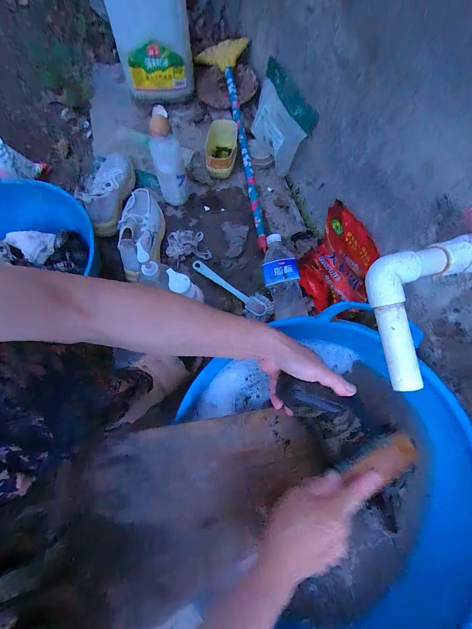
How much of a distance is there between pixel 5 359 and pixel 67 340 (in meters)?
0.065

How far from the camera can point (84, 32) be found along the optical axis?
2.824ft

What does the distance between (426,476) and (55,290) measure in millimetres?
530

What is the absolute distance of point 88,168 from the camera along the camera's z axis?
749 mm

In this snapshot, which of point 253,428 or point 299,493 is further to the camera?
point 253,428

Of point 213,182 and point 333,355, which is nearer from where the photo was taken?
point 333,355

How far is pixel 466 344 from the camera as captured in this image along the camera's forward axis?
358 millimetres

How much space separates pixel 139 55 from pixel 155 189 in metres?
0.300

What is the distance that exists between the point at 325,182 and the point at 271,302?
31.8 centimetres

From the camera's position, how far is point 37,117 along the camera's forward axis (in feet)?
2.931

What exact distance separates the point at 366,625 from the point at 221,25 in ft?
5.533

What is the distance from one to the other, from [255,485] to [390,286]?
0.911 feet

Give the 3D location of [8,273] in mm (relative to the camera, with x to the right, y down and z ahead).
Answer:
(-165, -30, 189)

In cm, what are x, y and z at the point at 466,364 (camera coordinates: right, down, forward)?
(32.1, 6.9, 36.5)

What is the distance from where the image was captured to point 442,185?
354 mm

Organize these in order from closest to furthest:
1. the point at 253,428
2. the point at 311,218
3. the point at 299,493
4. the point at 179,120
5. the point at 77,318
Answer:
the point at 77,318 < the point at 299,493 < the point at 253,428 < the point at 311,218 < the point at 179,120

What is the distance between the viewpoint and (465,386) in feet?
1.231

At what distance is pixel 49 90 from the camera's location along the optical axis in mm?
805

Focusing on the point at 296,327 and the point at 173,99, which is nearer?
the point at 296,327

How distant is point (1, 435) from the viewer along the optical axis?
0.155 meters

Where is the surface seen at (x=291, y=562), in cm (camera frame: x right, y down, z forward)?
(5.4, 24.1, 25.3)

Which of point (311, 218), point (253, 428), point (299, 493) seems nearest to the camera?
point (299, 493)

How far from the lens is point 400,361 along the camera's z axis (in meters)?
0.240
